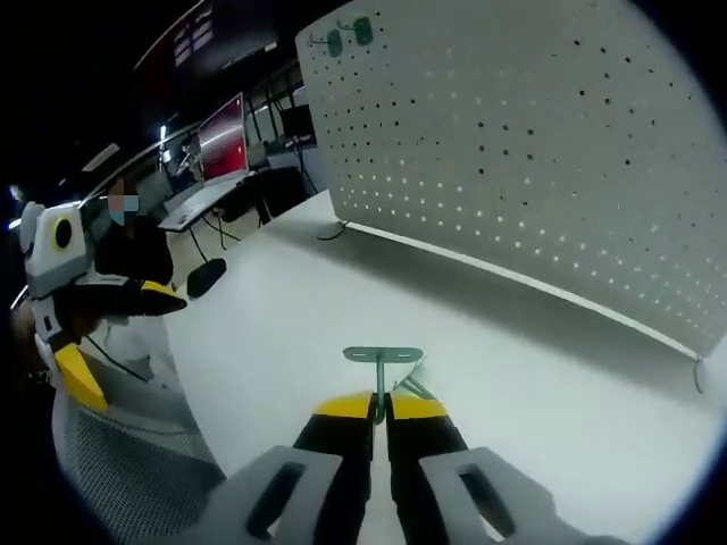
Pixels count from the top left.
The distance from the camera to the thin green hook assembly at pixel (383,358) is 13cm.
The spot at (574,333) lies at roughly 19cm from the camera.
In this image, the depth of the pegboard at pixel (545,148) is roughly 16cm.
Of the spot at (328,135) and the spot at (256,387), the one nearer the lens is the spot at (256,387).
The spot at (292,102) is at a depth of 384cm.
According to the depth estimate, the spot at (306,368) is 23cm from the camera.
